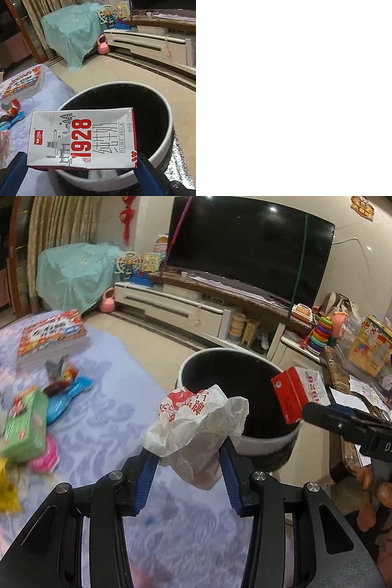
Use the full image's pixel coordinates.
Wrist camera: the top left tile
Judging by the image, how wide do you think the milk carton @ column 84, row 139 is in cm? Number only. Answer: 4.5
